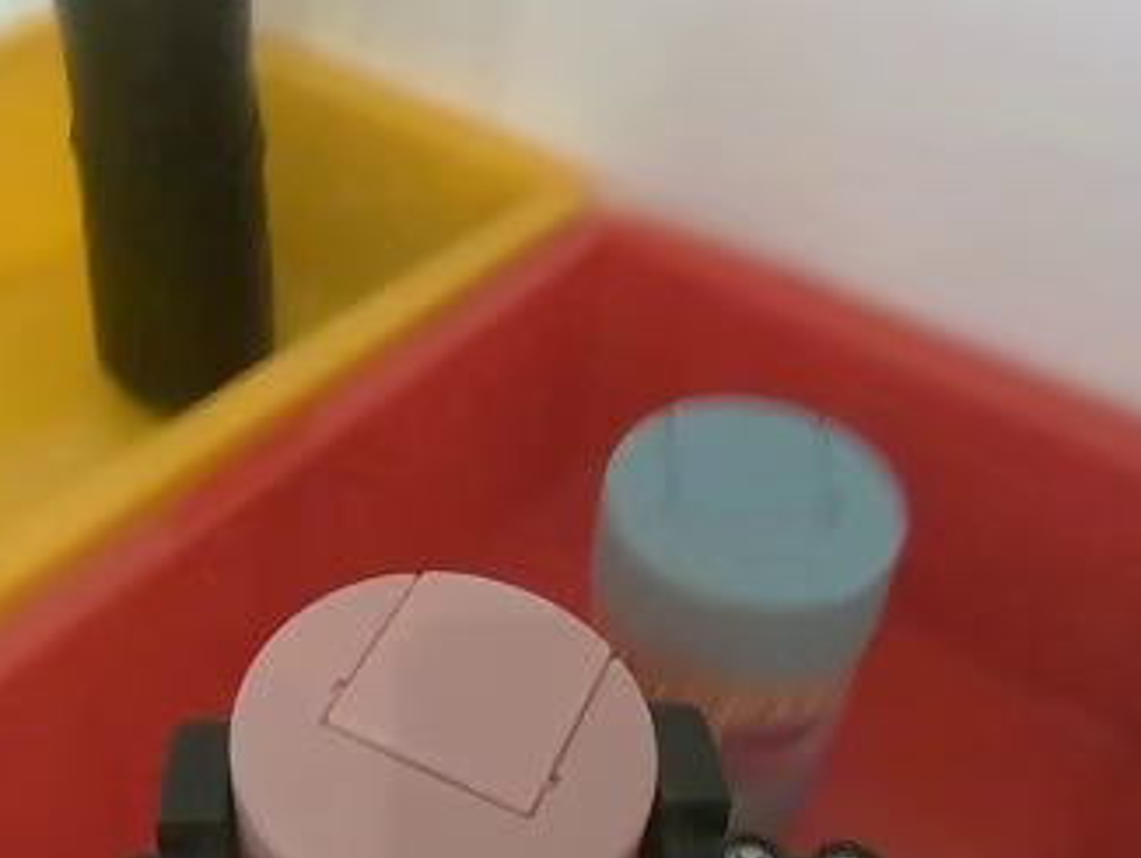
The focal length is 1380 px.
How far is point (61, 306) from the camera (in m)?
0.39
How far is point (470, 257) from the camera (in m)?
0.30
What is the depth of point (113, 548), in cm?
23.7
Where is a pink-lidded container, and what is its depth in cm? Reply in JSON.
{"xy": [428, 796], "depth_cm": 14.7}
